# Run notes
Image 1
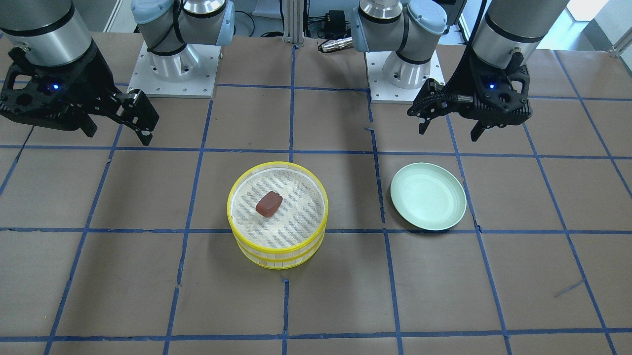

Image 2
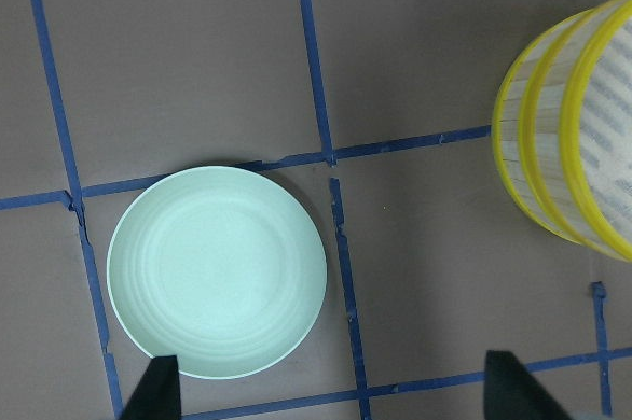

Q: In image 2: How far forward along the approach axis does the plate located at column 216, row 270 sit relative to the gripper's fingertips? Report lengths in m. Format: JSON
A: {"answer_m": 0.321}
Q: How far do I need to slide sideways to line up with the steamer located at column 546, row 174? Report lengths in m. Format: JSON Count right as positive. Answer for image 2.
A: {"right_m": 0.186}
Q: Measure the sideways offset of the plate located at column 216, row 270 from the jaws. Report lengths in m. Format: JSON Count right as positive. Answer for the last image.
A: {"right_m": -0.087}
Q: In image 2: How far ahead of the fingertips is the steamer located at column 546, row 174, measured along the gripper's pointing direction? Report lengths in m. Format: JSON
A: {"answer_m": 0.237}
